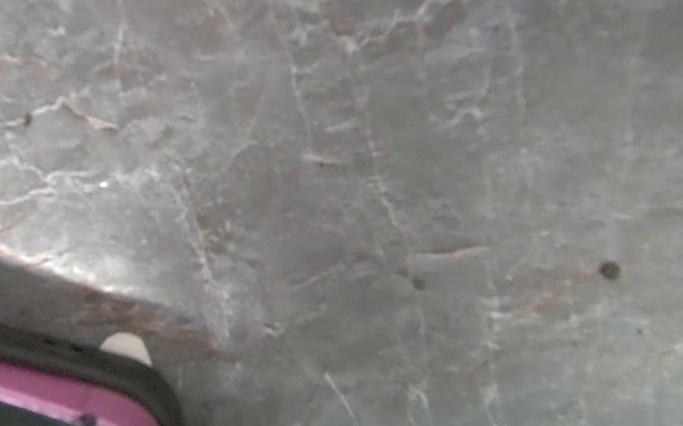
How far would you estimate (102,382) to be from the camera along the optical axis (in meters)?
0.080

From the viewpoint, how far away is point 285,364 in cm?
9.3

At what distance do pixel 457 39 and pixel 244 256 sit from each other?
0.148 feet

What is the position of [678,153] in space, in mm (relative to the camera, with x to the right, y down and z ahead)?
(48, -9, 90)

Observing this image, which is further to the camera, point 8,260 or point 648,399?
point 648,399

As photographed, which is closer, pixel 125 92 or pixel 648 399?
pixel 125 92

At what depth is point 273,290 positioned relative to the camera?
8.9 centimetres

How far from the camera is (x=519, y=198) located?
8.9 centimetres

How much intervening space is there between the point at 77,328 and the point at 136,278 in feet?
0.049

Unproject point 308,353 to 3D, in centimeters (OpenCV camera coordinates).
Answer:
(-0.6, 2.3, 9.3)

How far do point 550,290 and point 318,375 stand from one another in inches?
1.58

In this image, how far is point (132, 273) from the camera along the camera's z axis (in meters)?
0.085

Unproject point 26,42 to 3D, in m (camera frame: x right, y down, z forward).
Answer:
(-0.048, -0.025, 0.071)

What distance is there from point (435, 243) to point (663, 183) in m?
0.034

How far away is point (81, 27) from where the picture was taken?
7.1cm

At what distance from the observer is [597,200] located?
91 millimetres

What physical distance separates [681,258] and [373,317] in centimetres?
4.8

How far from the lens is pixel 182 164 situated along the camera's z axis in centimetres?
8.0

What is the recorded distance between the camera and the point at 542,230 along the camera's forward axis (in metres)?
0.091

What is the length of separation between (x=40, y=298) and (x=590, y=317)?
0.093 meters
